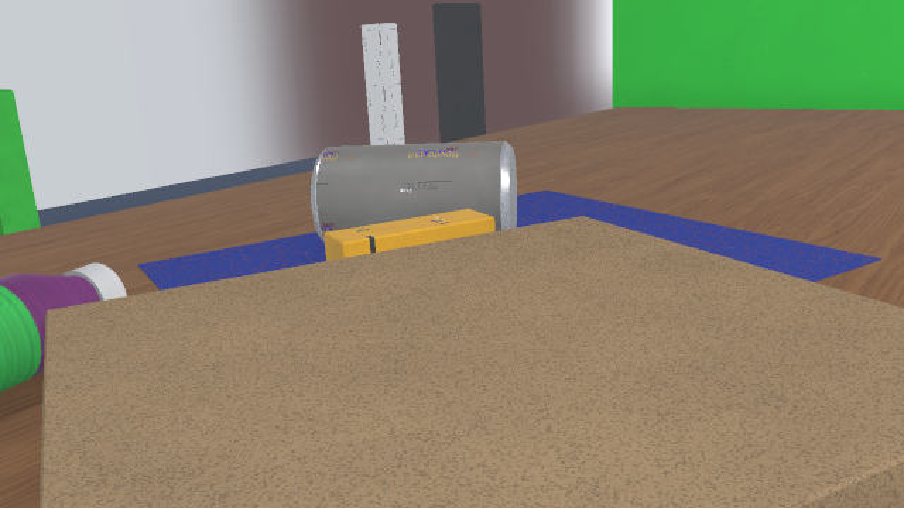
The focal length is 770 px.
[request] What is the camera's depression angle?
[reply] 15°.
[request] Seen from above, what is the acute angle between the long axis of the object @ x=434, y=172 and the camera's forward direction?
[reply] 80°.
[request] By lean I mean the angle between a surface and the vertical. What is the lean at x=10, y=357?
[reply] 8°.
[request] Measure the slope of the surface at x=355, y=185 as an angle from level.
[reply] 66°.
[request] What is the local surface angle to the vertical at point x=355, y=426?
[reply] 90°.
